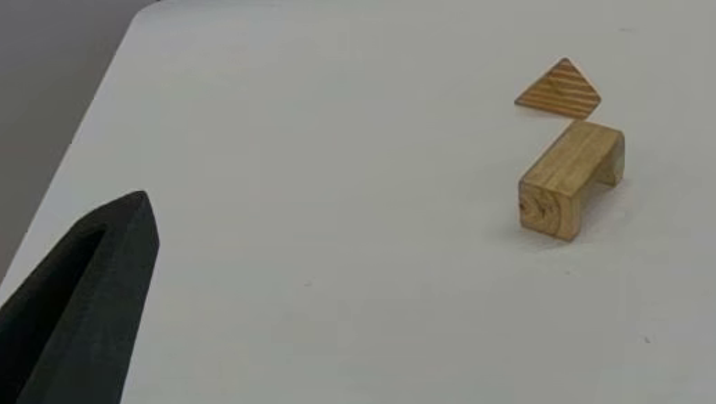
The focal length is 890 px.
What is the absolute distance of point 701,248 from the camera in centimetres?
41.5

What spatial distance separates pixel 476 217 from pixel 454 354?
9.6 centimetres

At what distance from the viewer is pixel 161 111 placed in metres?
0.61

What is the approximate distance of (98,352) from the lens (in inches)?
4.01

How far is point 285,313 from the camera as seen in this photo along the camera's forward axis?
16.96 inches

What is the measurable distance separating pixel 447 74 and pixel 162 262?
0.23 metres

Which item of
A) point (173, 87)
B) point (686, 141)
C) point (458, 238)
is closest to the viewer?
point (458, 238)

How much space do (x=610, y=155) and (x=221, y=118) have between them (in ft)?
0.85

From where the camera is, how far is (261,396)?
1.281ft

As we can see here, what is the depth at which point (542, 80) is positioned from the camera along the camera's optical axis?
21.69 inches

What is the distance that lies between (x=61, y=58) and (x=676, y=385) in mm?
629

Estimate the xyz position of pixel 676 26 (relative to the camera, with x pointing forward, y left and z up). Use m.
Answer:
(0.584, -0.213, 0.117)

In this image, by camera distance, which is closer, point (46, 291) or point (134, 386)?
point (46, 291)

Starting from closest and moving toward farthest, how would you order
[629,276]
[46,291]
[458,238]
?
[46,291] < [629,276] < [458,238]

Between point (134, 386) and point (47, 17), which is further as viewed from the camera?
point (47, 17)

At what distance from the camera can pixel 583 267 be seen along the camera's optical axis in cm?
41.9

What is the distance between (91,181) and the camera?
551 millimetres

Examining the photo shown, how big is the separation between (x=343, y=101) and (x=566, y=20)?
0.556 feet

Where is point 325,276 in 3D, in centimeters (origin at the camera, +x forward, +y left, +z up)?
(44.7, 1.5, -3.7)

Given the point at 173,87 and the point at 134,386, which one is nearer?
the point at 134,386

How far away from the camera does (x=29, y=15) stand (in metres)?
0.79

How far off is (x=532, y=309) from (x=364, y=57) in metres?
0.28

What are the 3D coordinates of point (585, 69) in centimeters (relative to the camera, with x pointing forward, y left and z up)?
(56.2, -14.5, 8.4)
